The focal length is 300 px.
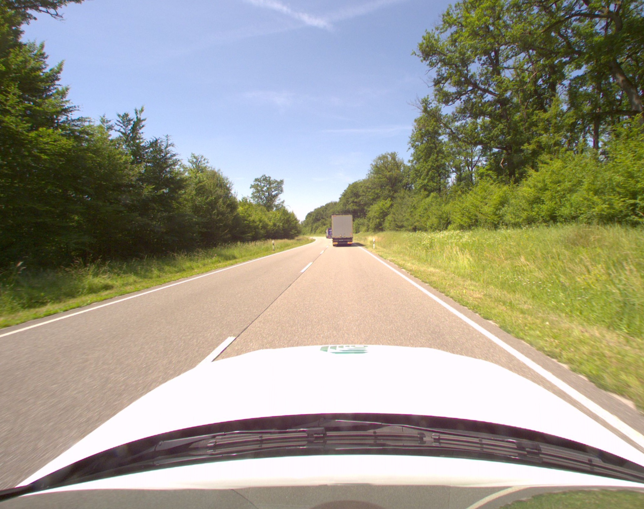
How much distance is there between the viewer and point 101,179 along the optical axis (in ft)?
50.4

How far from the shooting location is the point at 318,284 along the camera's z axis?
9.24 meters

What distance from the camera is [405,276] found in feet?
33.8

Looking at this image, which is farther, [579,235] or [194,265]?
[194,265]

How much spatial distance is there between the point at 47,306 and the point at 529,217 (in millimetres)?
18803

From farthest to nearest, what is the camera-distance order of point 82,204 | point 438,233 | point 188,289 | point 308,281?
point 438,233, point 82,204, point 308,281, point 188,289

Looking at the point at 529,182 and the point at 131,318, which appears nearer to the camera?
the point at 131,318

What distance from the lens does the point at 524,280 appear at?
8.23m

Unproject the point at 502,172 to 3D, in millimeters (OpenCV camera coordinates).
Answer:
(18885, -8435, 29266)

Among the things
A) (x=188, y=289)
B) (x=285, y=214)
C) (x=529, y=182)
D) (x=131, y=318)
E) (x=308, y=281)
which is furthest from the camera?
(x=285, y=214)

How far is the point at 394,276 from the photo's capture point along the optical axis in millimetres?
10484

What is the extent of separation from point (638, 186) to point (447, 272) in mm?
6519

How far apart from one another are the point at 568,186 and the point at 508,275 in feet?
26.5

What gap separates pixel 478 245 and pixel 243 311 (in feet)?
42.6

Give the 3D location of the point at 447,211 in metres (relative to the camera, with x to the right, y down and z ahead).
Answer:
(11.90, -4.03, 27.00)

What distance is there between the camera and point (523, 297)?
6.82 m

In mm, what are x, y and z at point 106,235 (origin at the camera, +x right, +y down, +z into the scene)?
(-12200, -1116, 17657)

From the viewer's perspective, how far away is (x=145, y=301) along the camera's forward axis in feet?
24.7

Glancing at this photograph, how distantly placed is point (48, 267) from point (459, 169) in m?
80.1

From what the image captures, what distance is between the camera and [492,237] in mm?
14573

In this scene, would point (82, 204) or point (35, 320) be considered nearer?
point (35, 320)

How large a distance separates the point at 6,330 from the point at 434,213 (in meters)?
29.5

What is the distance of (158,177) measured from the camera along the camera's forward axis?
20.6 metres
